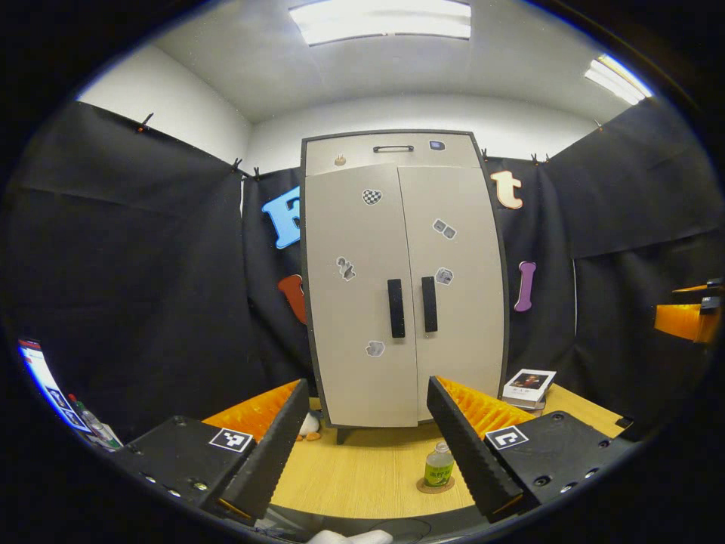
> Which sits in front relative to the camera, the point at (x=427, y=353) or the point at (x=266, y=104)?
point at (x=427, y=353)
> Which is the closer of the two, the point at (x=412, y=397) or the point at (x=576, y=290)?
point at (x=412, y=397)
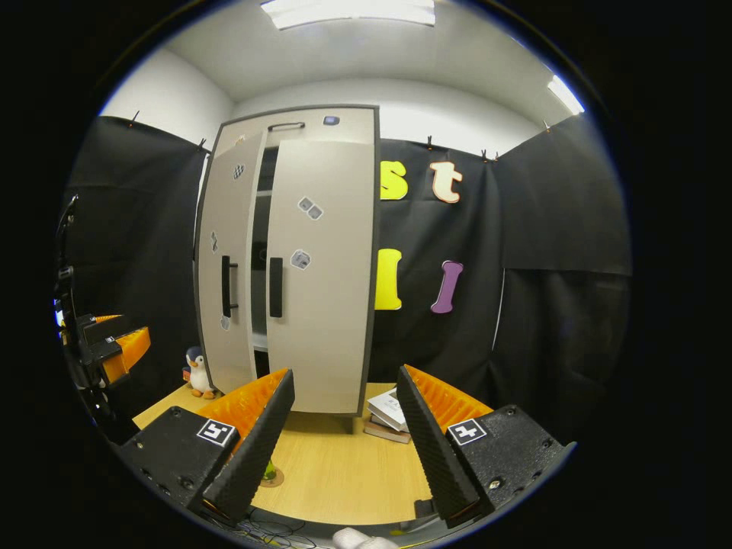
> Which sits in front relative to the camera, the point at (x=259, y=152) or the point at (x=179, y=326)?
point at (x=259, y=152)
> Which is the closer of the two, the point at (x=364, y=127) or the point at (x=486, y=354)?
point at (x=364, y=127)
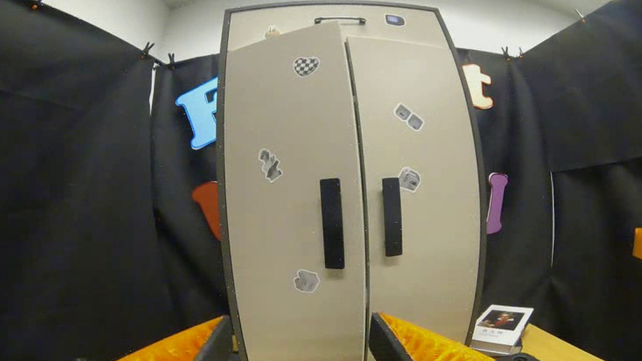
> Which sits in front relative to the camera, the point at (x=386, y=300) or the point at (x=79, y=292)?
point at (x=386, y=300)
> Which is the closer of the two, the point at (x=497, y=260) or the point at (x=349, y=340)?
point at (x=349, y=340)
